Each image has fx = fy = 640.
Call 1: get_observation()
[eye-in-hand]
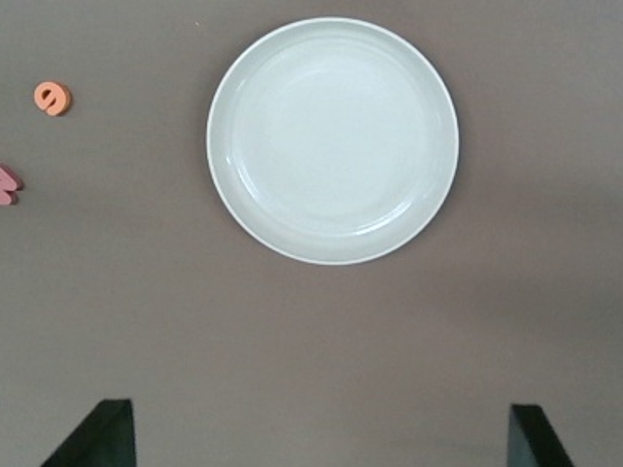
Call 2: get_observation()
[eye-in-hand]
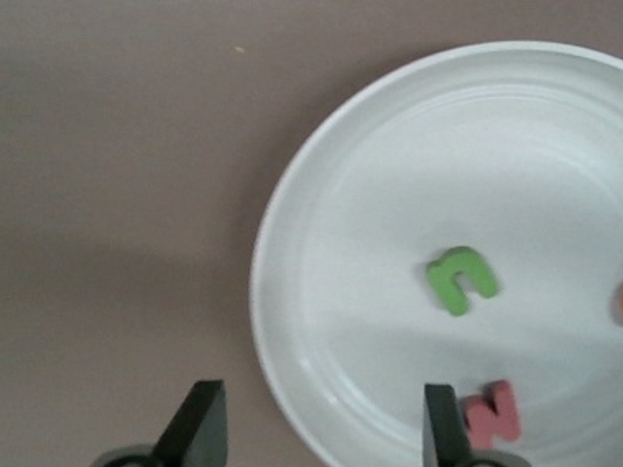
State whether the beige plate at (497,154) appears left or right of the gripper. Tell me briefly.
With the gripper as reference, the beige plate at (497,154) sits to the right.
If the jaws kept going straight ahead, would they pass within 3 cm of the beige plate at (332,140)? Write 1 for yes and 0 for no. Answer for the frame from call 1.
0
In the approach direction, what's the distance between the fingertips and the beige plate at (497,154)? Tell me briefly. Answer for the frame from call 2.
The axial distance from the jaws to the beige plate at (497,154) is 9.5 cm.
